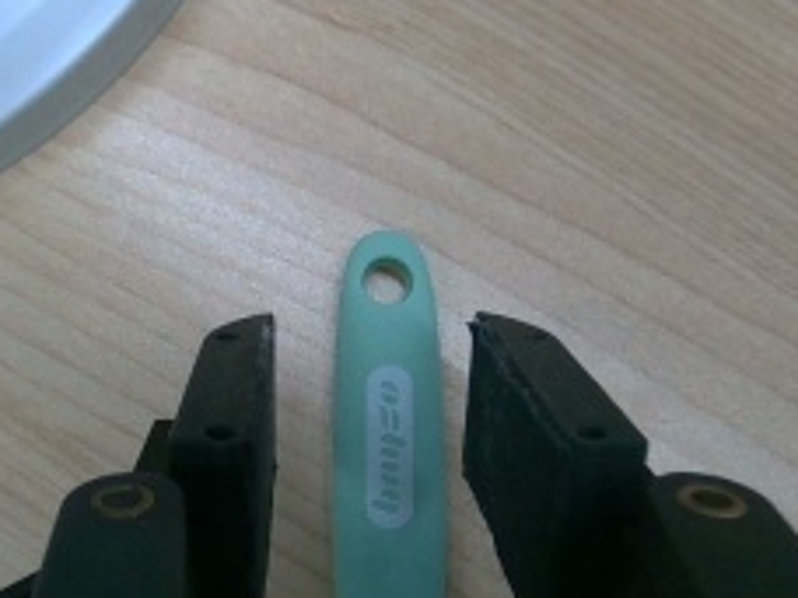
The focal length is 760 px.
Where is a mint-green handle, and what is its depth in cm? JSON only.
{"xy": [386, 414], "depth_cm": 12.0}
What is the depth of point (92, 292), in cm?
13.1
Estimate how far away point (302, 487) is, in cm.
12.5
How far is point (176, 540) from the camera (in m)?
0.064
